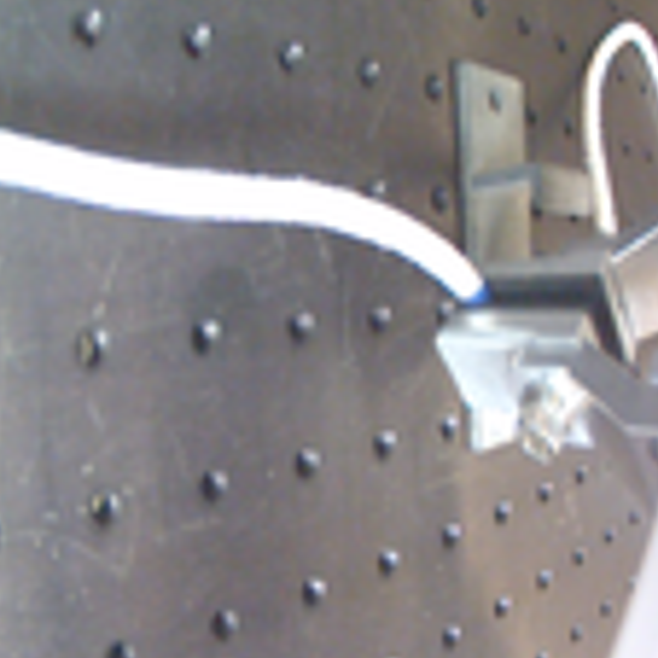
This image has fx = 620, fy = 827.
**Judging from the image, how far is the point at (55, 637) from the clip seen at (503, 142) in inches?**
About 6.4 in

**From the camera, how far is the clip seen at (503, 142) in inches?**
About 7.4 in

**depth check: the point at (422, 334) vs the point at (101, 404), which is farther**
The point at (422, 334)

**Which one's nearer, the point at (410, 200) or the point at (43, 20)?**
The point at (43, 20)

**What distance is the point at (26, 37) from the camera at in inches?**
About 4.3 in

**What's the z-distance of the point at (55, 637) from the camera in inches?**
About 4.4 in

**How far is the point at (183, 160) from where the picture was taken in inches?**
About 5.1 in

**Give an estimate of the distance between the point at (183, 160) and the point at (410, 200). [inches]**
About 2.6 in

